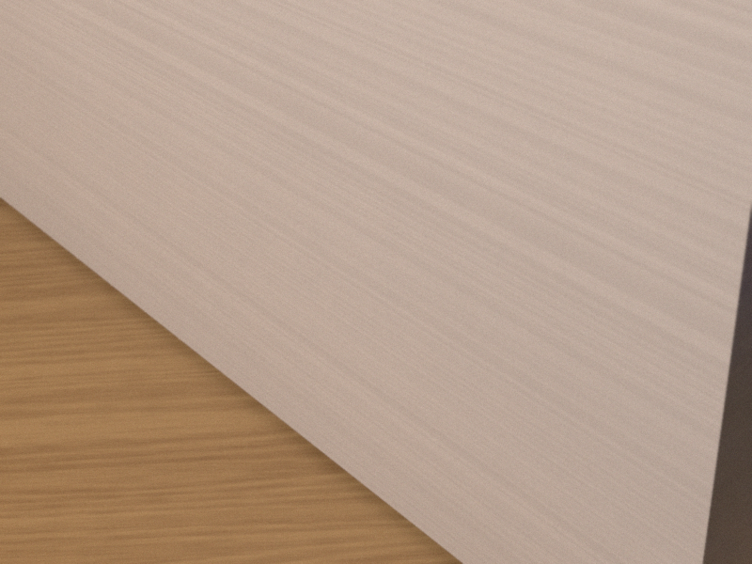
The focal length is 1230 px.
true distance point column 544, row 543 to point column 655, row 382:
57 mm
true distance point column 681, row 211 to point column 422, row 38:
53 mm
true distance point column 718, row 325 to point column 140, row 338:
198 mm
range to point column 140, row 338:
335 mm
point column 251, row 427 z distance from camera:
303 mm
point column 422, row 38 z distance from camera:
195 mm
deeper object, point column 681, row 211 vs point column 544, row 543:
point column 544, row 543
